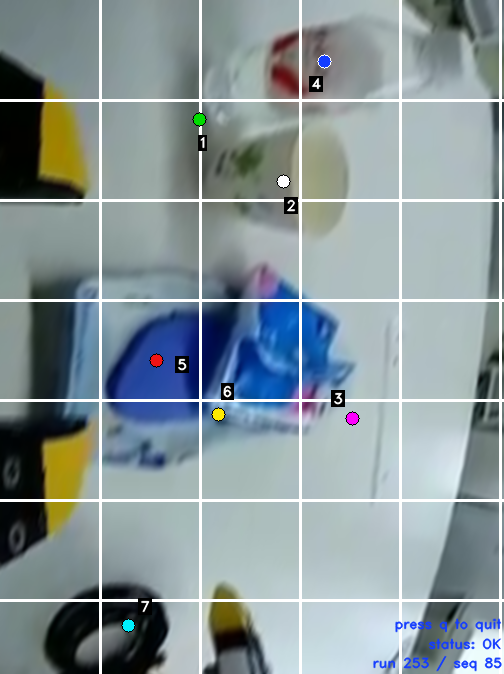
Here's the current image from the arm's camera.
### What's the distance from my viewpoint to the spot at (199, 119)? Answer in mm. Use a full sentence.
The depth of the spot at (199, 119) is 283mm.

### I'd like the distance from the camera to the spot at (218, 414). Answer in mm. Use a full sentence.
The spot at (218, 414) lies at roughly 314mm from the camera.

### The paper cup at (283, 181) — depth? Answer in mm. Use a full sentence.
The paper cup at (283, 181) sits 246mm from the camera.

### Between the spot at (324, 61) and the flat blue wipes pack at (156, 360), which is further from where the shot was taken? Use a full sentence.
Given the flat blue wipes pack at (156, 360) and the spot at (324, 61), the farther one from the lens is the flat blue wipes pack at (156, 360).

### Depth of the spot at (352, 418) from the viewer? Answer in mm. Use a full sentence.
Along the camera's viewing axis, the spot at (352, 418) is 536mm out.

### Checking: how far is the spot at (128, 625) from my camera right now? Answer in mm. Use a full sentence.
The distance from the camera to the spot at (128, 625) is 310mm.

